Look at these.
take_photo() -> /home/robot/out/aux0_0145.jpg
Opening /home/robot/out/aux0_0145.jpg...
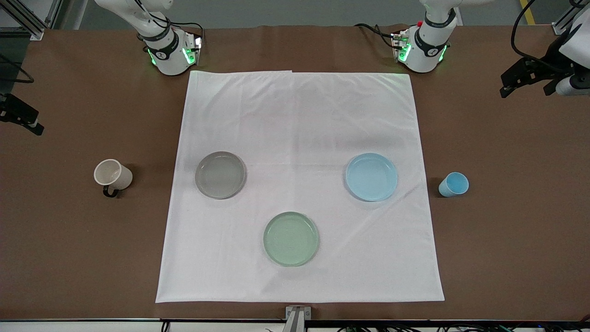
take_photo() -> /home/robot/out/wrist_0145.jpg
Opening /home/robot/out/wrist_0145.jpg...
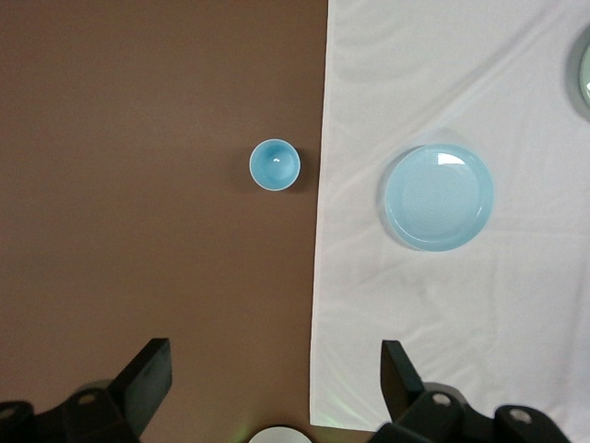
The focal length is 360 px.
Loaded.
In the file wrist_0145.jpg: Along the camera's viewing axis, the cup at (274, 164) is 609 mm out.
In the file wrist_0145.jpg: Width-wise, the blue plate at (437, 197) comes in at 191 mm.
